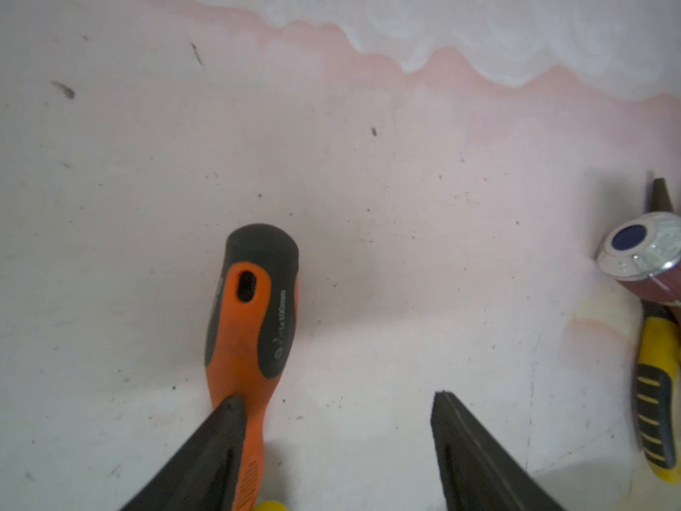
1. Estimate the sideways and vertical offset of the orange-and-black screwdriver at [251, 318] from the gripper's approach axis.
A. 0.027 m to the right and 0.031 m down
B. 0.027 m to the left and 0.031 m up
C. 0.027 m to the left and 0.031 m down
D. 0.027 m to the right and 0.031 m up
B
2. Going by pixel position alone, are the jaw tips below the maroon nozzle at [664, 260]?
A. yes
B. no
A
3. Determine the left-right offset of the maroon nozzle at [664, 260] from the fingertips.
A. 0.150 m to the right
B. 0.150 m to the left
A
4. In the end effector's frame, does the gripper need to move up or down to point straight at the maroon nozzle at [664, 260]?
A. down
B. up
B
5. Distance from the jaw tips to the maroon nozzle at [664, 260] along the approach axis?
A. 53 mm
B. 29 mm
A
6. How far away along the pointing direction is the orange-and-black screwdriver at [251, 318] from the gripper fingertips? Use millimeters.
7 mm
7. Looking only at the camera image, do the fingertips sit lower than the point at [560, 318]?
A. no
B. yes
B
